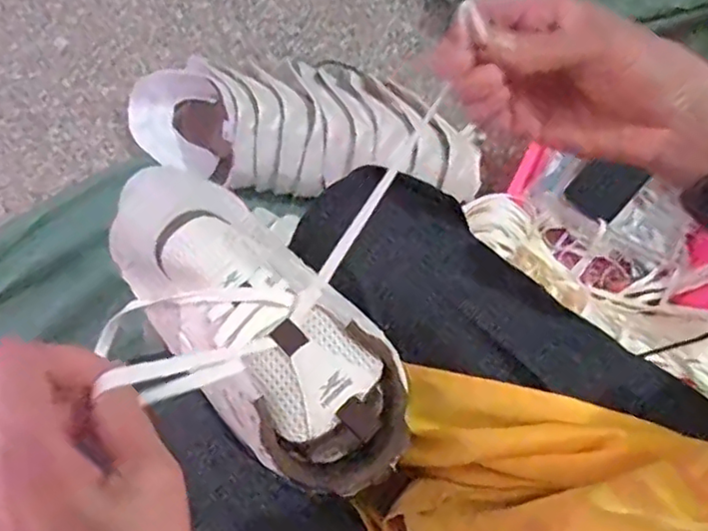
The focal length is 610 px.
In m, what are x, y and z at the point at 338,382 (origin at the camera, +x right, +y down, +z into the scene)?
(-0.009, 0.067, 0.348)

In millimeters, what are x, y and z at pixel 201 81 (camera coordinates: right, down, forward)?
(-209, -252, 834)

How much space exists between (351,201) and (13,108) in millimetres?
742

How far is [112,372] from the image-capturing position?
0.27 meters

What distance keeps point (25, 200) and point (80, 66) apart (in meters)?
0.23

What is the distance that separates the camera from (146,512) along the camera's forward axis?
0.22 m

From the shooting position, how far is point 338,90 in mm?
808

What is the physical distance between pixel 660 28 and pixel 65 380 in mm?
780

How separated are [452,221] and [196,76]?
1.747ft

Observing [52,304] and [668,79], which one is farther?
[52,304]

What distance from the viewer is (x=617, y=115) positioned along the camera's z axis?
315 millimetres

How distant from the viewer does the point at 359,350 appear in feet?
1.18

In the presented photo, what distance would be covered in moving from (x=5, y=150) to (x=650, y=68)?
2.957 feet

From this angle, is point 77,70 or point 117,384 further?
point 77,70

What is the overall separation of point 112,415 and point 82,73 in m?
0.84

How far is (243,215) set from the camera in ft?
1.32

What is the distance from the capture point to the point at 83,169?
900 millimetres

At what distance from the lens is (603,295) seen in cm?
77.3

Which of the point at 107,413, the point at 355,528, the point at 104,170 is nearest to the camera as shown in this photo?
the point at 107,413

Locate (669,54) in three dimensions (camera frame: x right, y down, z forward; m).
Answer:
(0.159, -0.106, 0.304)

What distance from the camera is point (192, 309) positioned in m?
0.37

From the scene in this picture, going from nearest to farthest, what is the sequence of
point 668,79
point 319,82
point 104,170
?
point 668,79, point 319,82, point 104,170
